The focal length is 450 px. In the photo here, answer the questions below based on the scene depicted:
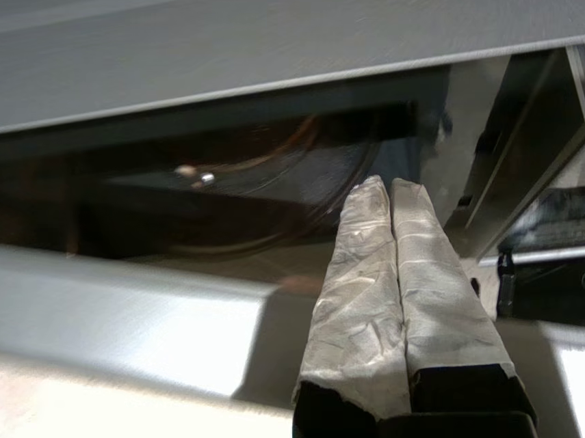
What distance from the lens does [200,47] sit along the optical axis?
0.15 metres

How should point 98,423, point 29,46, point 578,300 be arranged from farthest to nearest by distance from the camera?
point 98,423 > point 578,300 > point 29,46

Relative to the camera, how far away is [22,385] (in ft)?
1.52

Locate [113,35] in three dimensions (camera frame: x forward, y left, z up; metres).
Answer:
(0.158, 0.060, 0.062)

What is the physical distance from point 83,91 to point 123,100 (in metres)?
0.01

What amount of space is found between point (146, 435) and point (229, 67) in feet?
1.28

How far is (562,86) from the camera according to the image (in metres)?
0.13

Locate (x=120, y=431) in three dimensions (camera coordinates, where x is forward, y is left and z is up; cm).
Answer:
(42.8, 15.7, -19.8)

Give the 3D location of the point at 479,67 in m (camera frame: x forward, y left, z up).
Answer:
(0.133, -0.059, 0.048)

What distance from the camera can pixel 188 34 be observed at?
0.495ft

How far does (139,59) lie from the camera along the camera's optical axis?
6.00 inches

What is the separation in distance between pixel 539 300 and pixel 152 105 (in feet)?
1.14

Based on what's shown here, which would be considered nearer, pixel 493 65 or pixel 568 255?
pixel 493 65

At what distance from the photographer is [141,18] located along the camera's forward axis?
0.16 meters

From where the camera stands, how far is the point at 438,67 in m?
0.13

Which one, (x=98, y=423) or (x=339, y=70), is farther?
(x=98, y=423)

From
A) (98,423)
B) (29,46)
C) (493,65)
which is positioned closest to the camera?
(493,65)

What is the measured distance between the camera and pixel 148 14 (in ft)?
0.52

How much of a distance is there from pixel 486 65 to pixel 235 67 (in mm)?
79

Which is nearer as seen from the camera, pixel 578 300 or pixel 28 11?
pixel 28 11

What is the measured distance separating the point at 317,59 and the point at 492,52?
0.05 metres

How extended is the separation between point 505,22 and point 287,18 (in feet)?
0.22

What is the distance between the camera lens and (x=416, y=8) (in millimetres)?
135
